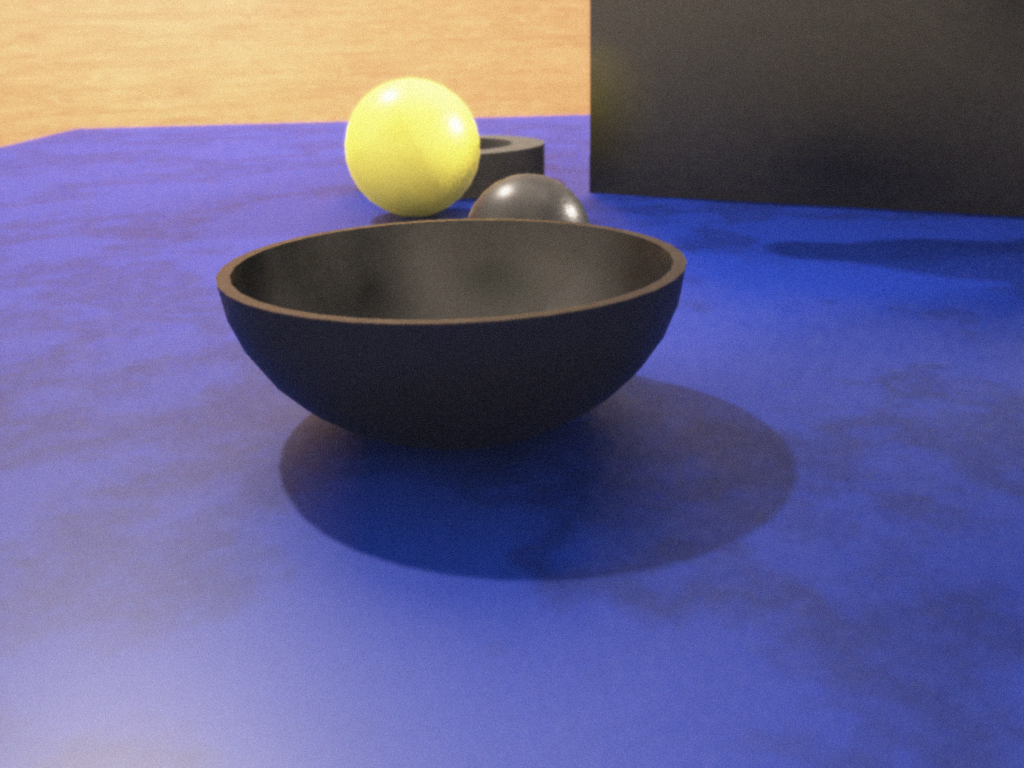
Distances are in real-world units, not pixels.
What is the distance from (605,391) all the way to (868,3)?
349 mm

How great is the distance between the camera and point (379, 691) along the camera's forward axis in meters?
0.140

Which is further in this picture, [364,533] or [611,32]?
[611,32]

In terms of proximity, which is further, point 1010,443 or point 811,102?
point 811,102

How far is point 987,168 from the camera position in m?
0.465

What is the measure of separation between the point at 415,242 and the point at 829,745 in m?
0.185

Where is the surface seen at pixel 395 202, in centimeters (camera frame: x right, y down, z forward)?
(-5.6, -8.8, 47.8)

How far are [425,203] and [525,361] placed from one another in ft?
1.009

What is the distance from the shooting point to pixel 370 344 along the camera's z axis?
0.600ft

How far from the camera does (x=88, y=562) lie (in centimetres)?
17.7

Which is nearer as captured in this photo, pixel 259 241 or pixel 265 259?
pixel 265 259

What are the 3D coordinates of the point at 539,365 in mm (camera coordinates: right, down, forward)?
(5, -4, 188)

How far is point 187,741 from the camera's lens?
0.430 ft

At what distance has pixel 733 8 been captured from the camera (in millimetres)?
495

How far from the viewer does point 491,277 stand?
27.7 centimetres

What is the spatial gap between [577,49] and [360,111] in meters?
3.103

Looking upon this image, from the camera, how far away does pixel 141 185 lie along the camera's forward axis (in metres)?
0.633

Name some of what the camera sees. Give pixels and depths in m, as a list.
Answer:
- bowl [453, 359]: 0.182 m
